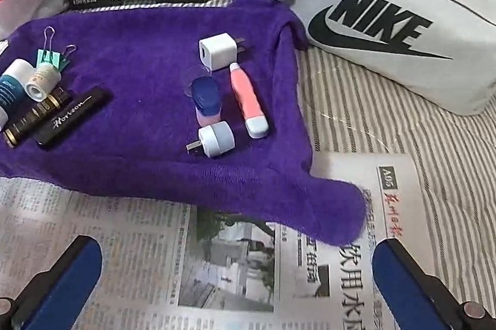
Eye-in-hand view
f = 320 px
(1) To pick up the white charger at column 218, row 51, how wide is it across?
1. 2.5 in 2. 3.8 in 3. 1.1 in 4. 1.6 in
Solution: 4
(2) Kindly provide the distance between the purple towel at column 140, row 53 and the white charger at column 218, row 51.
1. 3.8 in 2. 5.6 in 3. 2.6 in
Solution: 1
